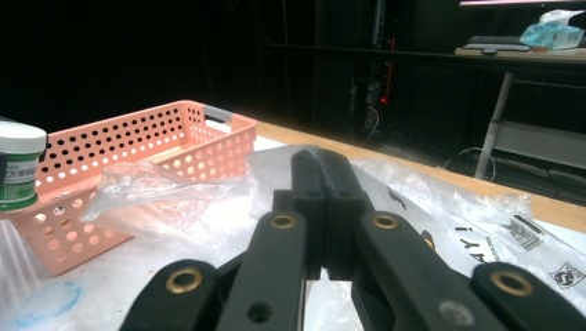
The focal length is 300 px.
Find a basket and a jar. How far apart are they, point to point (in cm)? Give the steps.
Basket: at (138, 141), depth ≈ 50.7 cm
Jar: at (20, 171), depth ≈ 20.7 cm
Difference in the image plane ≈ 8.5 cm
Depth difference = 50.7 - 20.7 = 30.0 cm
Straight-line distance = √(difference in the image plane² + depth difference²) = √(8.5² + 30.0²) = 31.2 cm
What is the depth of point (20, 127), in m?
0.211
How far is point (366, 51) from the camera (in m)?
1.092
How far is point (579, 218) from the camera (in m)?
0.354
